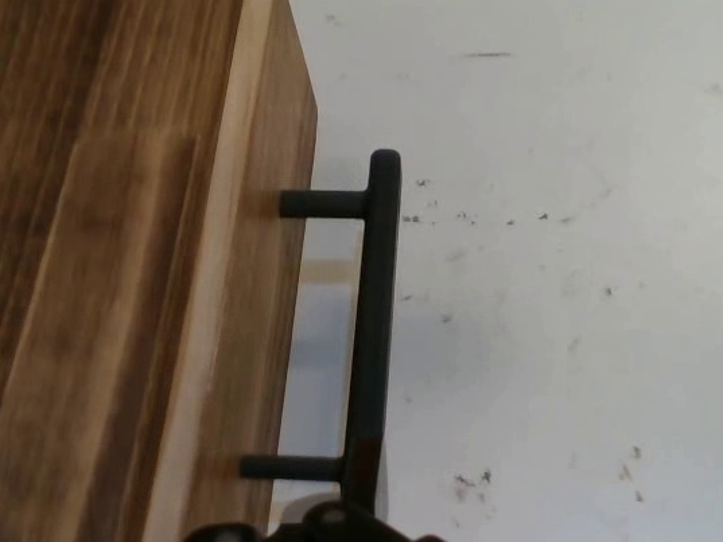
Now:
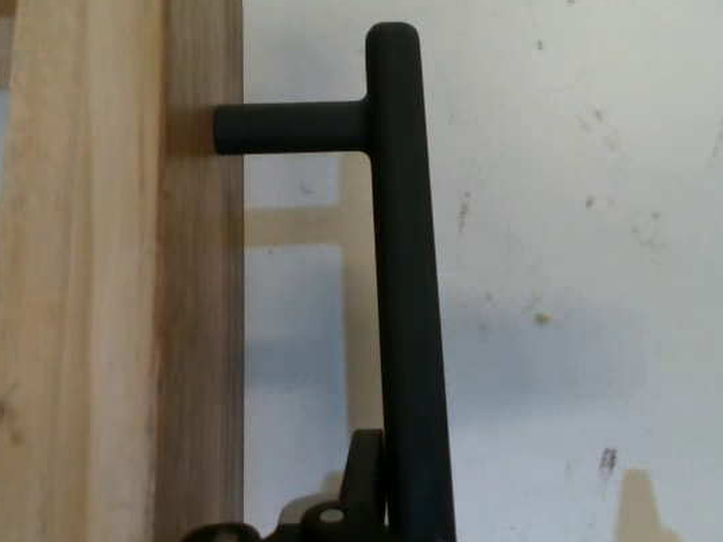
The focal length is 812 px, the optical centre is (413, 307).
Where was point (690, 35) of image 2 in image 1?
out of view
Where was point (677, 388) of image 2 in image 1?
out of view
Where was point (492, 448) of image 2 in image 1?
out of view
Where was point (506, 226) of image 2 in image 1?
out of view
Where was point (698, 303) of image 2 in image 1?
out of view
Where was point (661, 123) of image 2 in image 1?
out of view
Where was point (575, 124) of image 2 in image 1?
out of view
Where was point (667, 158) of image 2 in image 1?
out of view
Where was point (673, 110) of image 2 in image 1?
out of view
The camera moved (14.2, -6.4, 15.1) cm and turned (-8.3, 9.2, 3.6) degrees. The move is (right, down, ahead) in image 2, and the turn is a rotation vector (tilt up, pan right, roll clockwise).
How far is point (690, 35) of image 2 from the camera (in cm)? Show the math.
Same point in image 1: out of view, so can't triangulate
Depth ≈ 31.2 cm
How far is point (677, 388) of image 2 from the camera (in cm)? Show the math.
Same point in image 1: out of view, so can't triangulate
Depth ≈ 26.8 cm
